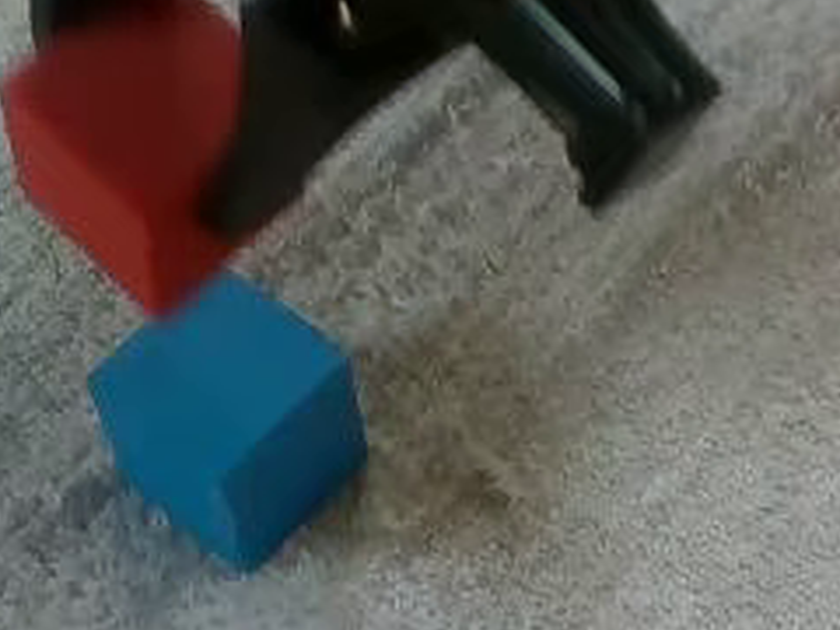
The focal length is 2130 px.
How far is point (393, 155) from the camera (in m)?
0.505
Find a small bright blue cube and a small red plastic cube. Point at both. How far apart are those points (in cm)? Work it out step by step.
Small bright blue cube: at (232, 404), depth: about 42.0 cm
Small red plastic cube: at (124, 106), depth: about 35.6 cm
Gap across the image: about 5.0 cm
Depth gap = 42.0 - 35.6 = 6.4 cm
Total distance = sqrt(gap across the image^2 + depth gap^2) = sqrt(5.0^2 + 6.4^2) = 8.1 cm
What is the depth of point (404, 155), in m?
0.505
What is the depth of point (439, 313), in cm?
48.0
